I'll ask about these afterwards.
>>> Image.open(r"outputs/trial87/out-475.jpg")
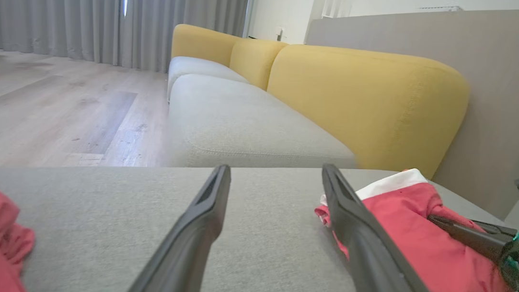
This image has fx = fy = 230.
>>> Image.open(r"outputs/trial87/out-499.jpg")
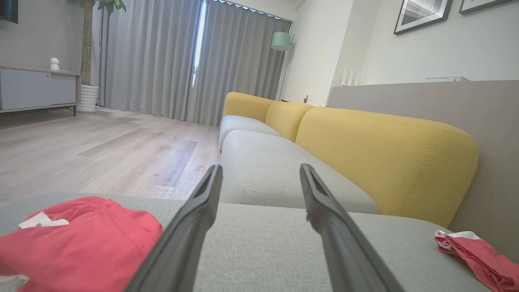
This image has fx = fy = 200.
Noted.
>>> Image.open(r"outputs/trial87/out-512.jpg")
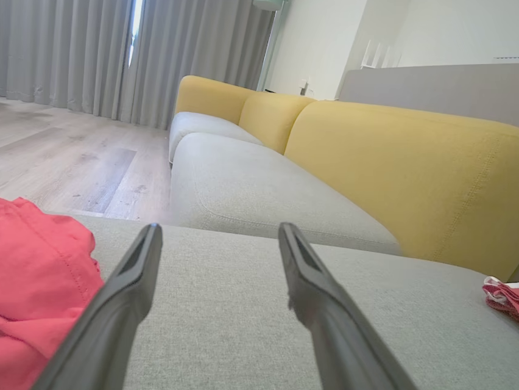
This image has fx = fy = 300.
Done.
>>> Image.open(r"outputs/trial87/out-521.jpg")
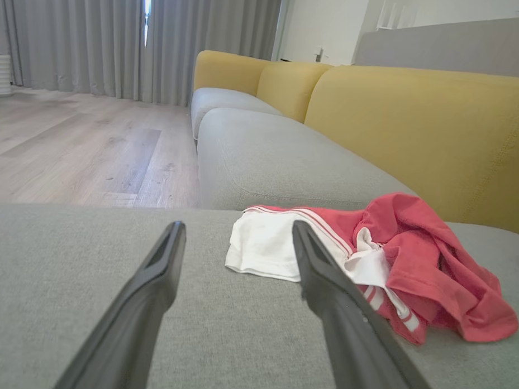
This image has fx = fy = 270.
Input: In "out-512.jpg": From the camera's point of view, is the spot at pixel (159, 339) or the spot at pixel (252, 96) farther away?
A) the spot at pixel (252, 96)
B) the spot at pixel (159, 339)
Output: A
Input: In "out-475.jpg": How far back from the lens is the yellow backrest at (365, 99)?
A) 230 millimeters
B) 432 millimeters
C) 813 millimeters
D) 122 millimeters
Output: C
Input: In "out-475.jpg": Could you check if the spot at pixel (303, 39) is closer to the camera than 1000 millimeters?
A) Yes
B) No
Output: B
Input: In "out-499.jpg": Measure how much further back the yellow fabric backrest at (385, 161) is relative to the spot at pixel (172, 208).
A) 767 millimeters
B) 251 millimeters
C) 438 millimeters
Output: C
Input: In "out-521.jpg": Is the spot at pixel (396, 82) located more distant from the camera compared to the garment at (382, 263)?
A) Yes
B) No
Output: A
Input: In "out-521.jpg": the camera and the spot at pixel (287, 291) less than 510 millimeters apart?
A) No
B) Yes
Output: B
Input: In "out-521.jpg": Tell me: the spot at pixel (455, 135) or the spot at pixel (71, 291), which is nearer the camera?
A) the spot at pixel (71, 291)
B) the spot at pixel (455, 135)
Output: A
